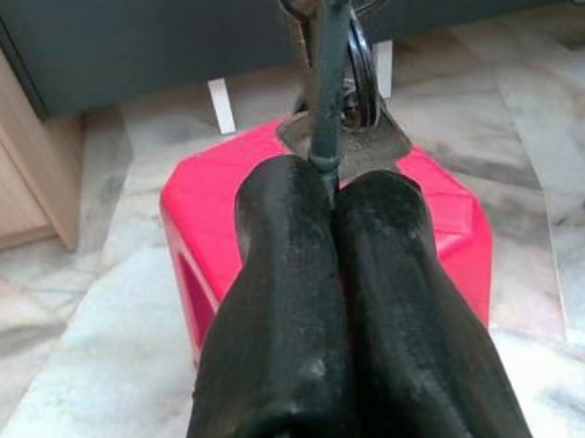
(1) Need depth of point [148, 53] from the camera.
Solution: 103.4 centimeters
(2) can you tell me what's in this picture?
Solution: two black gripper fingers reach over a pinkish-red plastic stool with a dark metal object with rings above it, and there's dark furniture with white legs behind.
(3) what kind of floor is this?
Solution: a marble-look tiled floor
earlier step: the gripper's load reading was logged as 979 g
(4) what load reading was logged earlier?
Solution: the load reading logged earlier was 979 g.
